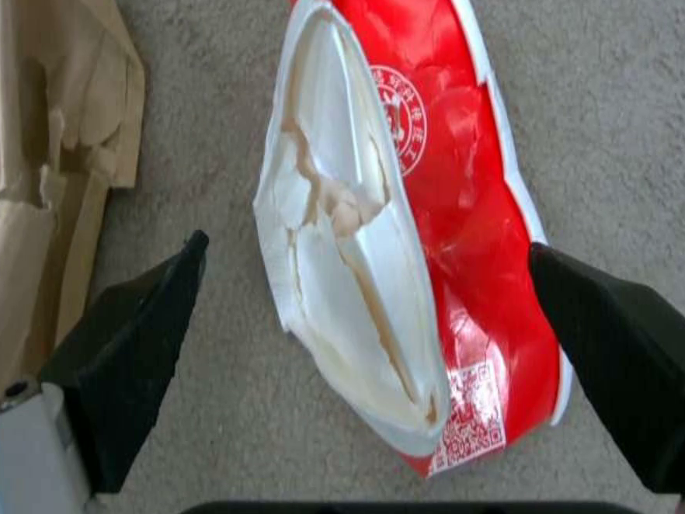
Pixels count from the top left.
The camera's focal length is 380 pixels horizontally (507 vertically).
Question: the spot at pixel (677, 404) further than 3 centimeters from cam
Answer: yes

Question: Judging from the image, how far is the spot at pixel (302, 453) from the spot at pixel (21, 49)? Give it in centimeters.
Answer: approximately 13.9 centimeters

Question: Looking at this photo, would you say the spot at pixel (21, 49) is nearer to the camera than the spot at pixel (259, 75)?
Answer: yes

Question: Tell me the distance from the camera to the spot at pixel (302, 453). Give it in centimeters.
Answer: approximately 15.0 centimeters

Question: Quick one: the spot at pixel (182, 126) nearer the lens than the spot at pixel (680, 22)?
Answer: yes

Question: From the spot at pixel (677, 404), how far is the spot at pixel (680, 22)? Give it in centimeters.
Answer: approximately 18.9 centimeters

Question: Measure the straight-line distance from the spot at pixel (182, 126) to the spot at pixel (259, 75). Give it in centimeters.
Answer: approximately 3.5 centimeters

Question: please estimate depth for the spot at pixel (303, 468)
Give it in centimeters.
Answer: approximately 15.0 centimeters

